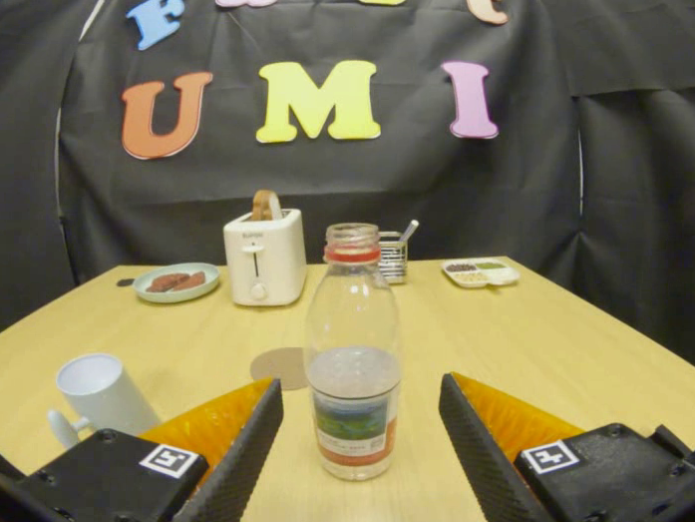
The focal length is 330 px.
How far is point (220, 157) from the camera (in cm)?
81.2
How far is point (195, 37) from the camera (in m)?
0.730
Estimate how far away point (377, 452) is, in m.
0.192
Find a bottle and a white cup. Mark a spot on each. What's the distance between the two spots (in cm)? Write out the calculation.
Bottle: pixel (351, 324), depth ≈ 16.6 cm
White cup: pixel (98, 389), depth ≈ 17.3 cm
Difference across the image ≈ 21.6 cm
Depth difference = 17.3 - 16.6 = 0.7 cm
Total distance = sqrt(difference across the image^2 + depth difference^2) = sqrt(21.6^2 + 0.7^2) = 21.6 cm
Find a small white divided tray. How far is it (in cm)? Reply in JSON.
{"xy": [475, 271], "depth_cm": 66.3}
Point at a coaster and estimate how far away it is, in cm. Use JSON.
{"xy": [280, 364], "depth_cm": 36.8}
